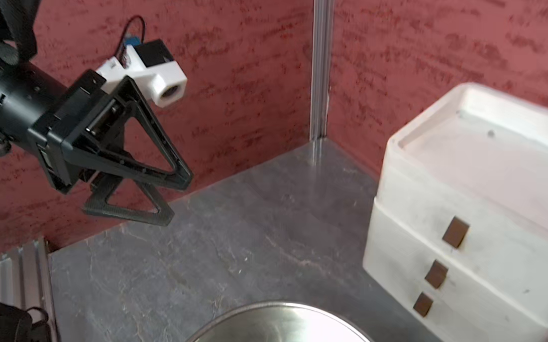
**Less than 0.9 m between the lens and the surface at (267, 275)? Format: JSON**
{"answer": true}

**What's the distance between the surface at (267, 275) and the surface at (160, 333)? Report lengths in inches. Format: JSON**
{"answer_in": 8.1}

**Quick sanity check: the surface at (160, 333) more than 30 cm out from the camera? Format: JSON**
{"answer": true}

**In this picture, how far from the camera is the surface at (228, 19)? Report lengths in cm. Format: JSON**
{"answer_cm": 71.8}

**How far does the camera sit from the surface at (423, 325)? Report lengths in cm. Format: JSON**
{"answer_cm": 53.2}

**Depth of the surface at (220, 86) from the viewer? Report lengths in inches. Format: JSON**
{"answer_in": 30.6}

